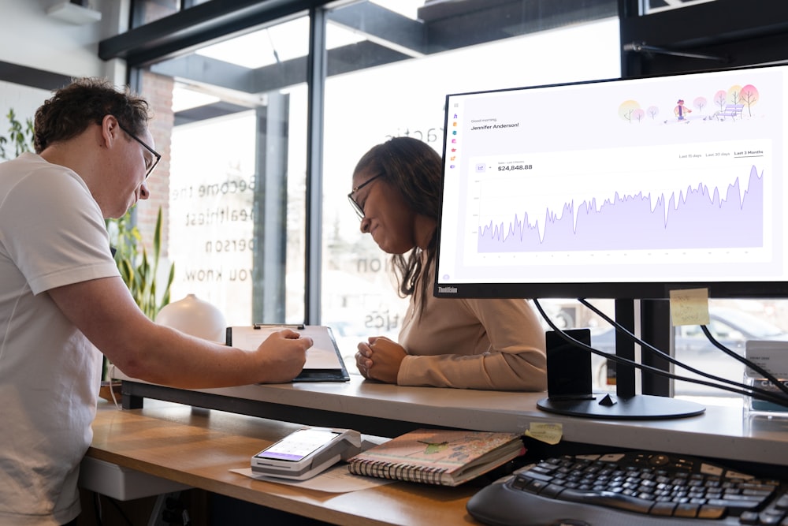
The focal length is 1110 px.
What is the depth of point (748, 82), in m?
1.580
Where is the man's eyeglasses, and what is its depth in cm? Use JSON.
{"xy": [146, 147], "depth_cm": 208.6}
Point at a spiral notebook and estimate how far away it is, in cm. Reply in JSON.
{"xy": [437, 456], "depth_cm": 154.9}
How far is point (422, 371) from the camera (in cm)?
194.2
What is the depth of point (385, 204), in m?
2.238
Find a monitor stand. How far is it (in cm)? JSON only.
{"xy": [623, 388], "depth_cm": 171.8}
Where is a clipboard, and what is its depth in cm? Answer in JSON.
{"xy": [315, 355], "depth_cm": 208.5}
